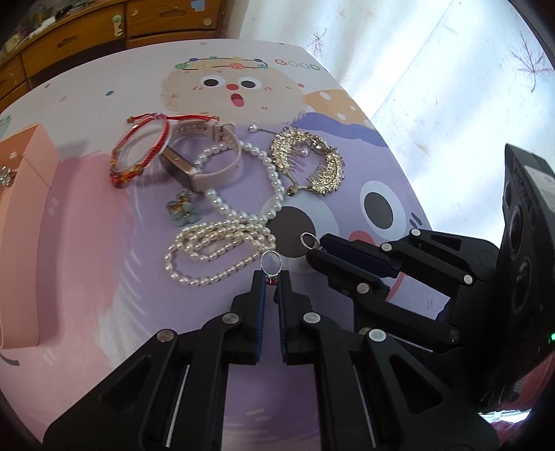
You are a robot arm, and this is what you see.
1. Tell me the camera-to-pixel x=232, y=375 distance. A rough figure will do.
11 centimeters.
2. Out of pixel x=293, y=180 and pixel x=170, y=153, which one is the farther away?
Pixel x=293, y=180.
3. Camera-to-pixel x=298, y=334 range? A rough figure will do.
8 centimeters.
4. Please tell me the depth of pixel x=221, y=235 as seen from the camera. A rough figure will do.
14 centimeters.
